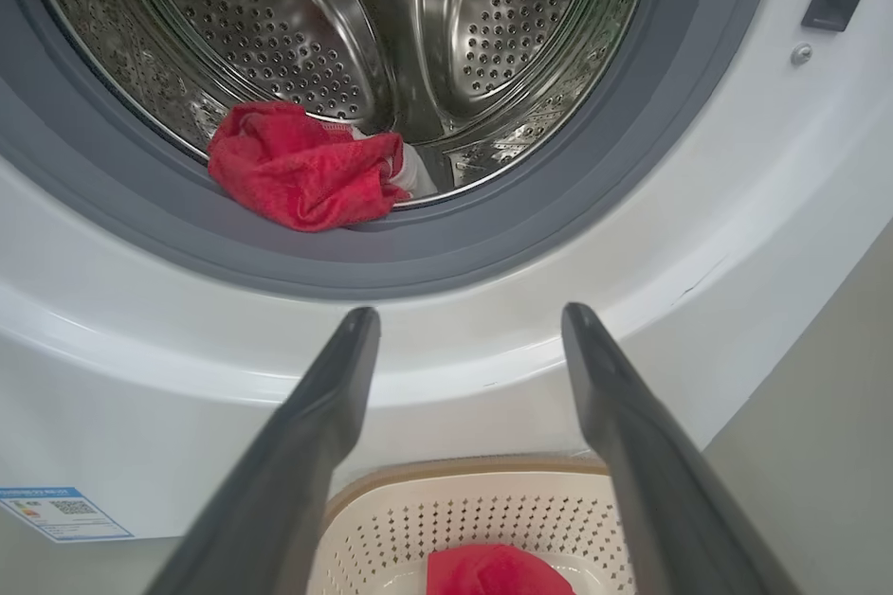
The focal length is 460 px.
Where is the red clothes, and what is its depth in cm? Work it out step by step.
Pixel: (299, 167)
Opposite edges: (209, 142), (407, 199)
Apparent size = sqrt((407 - 209)^2 + (199 - 142)^2) = 206 px
Actual size: about 12.2 cm
Depth = focal length * actual size / apparent size = 460 * 12.2 / 206 = 27.2 cm
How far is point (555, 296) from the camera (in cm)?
28.6
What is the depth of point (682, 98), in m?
0.21
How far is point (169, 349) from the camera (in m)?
0.27
